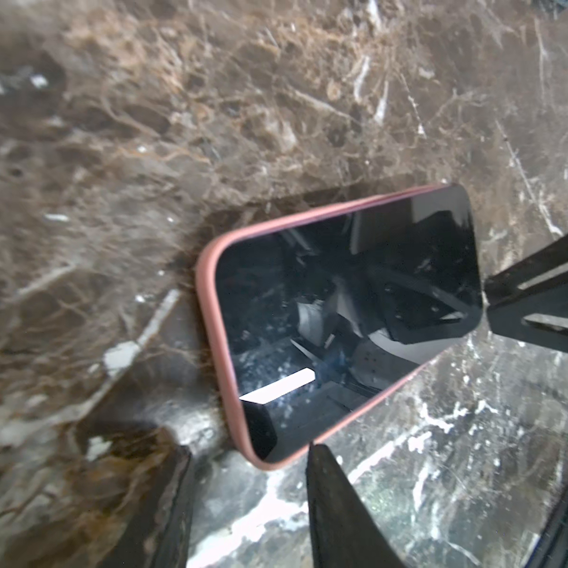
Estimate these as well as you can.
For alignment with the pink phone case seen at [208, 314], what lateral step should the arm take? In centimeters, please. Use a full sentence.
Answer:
To be in line with the pink phone case seen at [208, 314], the fingertips should slide 1.1 centimeters to the left.
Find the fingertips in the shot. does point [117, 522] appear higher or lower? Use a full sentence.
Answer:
Point [117, 522] is lower in the shot.
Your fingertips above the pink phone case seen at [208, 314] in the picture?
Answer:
No.
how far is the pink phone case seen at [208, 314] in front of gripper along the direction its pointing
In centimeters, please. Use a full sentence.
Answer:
Ignoring sideways offset, the pink phone case seen at [208, 314] is ahead of the fingertips along the approach axis by 1.9 centimeters.
